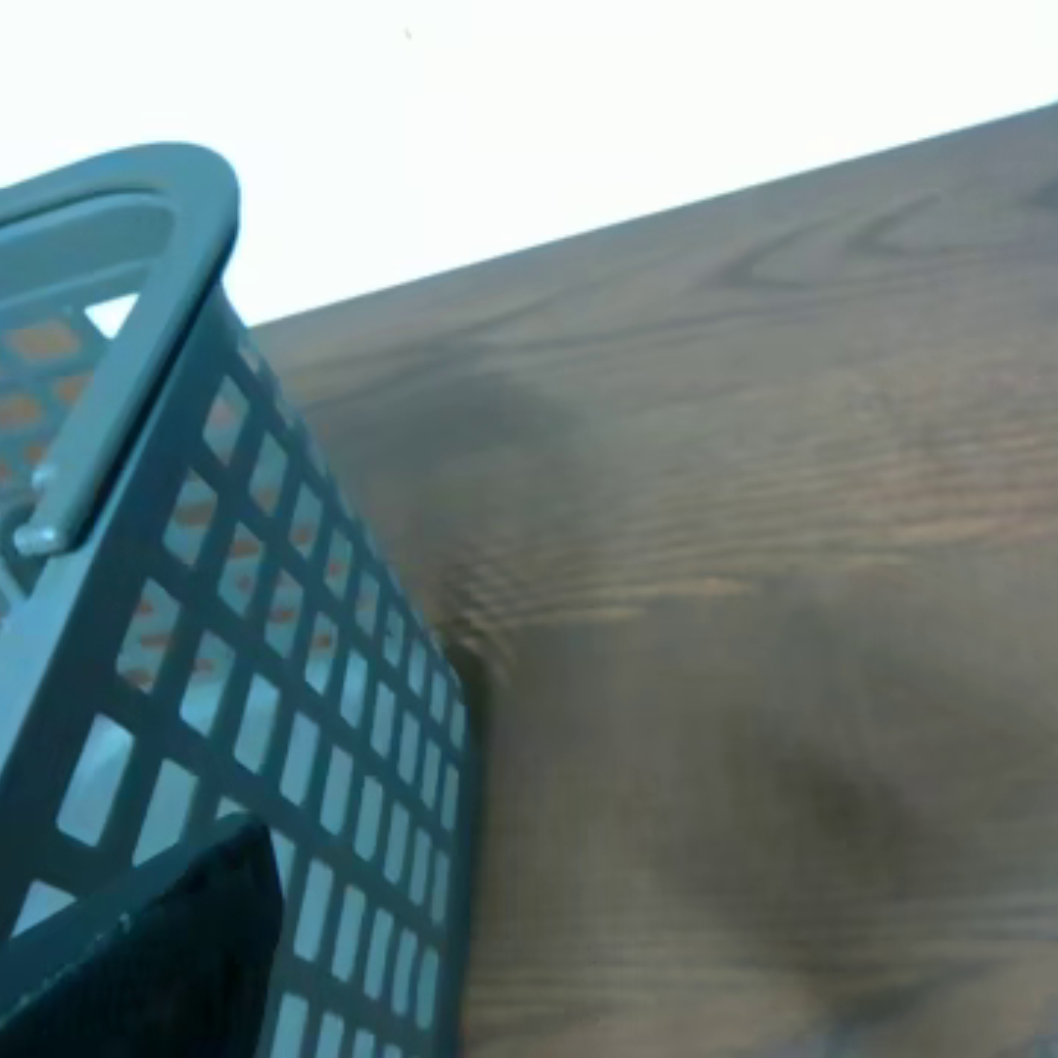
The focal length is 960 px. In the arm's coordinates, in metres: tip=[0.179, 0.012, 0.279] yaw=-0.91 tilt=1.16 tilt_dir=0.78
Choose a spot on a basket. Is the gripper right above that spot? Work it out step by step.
Basket: at (66, 615)
Where the gripper would land: below the picture
Error right in the picture ~ -0.123 m
Error up in the picture ~ 0.067 m
Picture right, in the arm's axes = (cos(yaw), sin(yaw)) = (cos(-0.91), sin(-0.91)) = (0.614, -0.790)
Picture up, in the arm's axes = (-sin(yaw), cos(yaw)) = (0.790, 0.614)
Move = error right * picture right + error up * picture up = -0.123 * (0.614, -0.790) + 0.067 * (0.790, 0.614) = (-0.023, 0.138) m
Target = tip + move = (0.179, 0.012) + (-0.023, 0.138) = (0.156, 0.150) m
Length of the move = sqrt((-0.023)**2 + 0.138**2) = 0.140 m
Lined up (within 0.02 m)? 0.140 >= 0.02, so no
